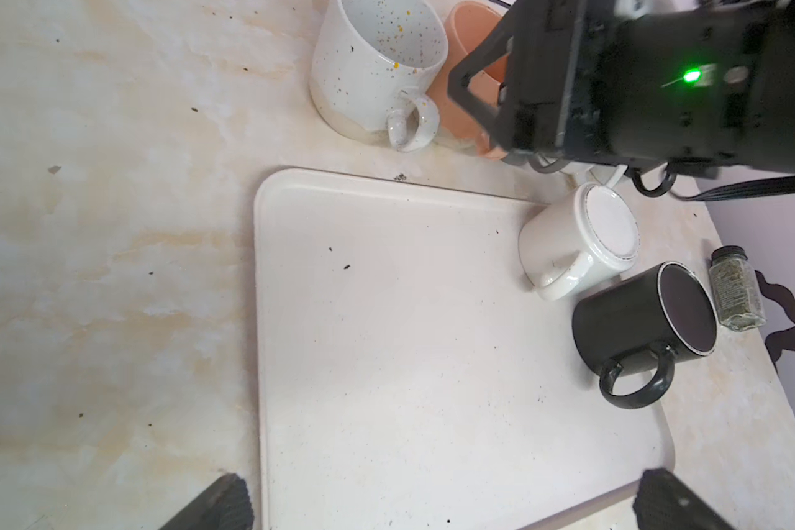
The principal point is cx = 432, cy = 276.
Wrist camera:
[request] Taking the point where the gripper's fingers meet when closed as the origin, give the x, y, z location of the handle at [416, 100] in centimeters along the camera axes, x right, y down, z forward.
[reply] (-1.8, -16.0, 20.5)
